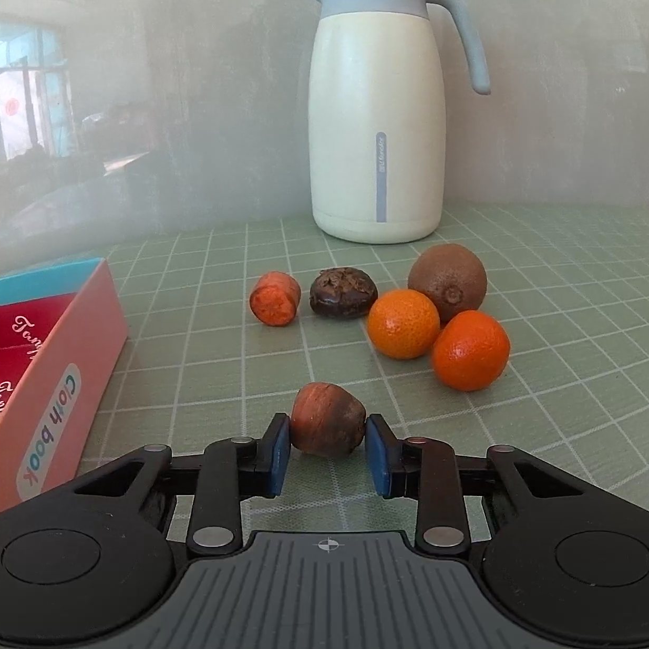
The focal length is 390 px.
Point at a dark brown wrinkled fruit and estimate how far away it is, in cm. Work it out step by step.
Location: (343, 292)
Edges: (343, 267), (343, 318)
Apparent span = 318 - 267 = 51 px
Actual span ≈ 3.4 cm
Distance = focal length × actual span / apparent span = 390 × 3.4 / 51 = 26.0 cm
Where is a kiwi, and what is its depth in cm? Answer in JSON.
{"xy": [449, 280], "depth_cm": 22.2}
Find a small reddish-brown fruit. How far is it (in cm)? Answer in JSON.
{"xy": [328, 426], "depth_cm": 13.6}
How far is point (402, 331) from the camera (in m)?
0.21
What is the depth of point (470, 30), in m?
0.26
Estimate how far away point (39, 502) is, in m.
0.06
